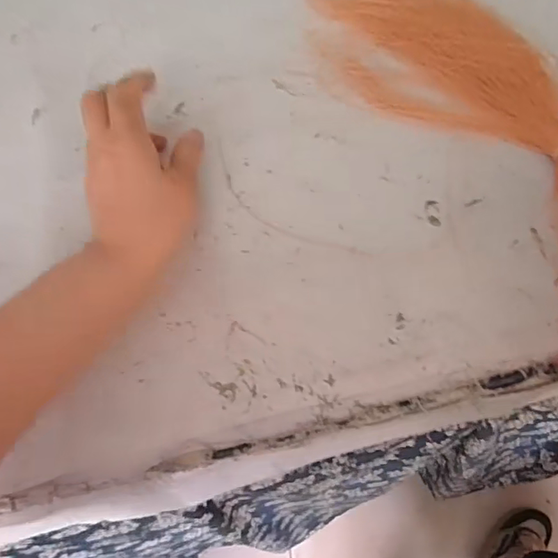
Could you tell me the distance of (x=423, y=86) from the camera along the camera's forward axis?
0.46 m

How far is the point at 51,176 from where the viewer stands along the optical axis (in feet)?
1.53

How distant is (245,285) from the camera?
0.39 m

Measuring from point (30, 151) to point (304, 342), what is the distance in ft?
0.91

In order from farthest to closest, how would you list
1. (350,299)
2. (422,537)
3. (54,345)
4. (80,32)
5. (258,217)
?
1. (422,537)
2. (80,32)
3. (258,217)
4. (350,299)
5. (54,345)

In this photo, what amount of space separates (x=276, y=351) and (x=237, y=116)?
222mm

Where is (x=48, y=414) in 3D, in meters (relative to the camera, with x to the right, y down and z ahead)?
(-0.141, 0.090, 0.358)

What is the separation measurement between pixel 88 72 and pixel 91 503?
1.198 ft

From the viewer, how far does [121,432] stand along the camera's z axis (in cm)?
34.8

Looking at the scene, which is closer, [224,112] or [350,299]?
[350,299]

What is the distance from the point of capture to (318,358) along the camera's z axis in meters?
0.35

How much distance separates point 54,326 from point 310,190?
0.21 meters

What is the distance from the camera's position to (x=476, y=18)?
0.49m

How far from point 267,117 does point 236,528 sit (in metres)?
0.43

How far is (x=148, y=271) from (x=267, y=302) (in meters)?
0.08

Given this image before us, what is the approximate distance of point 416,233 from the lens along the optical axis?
390 mm

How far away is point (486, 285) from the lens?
0.36m

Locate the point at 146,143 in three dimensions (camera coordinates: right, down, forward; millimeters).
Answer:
(-82, -87, 394)

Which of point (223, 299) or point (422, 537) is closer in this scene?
point (223, 299)

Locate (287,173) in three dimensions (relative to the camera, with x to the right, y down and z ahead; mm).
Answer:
(12, -83, 443)

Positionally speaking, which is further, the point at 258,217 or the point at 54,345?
the point at 258,217

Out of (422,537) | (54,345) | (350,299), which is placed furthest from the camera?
(422,537)

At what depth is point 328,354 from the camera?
351 millimetres
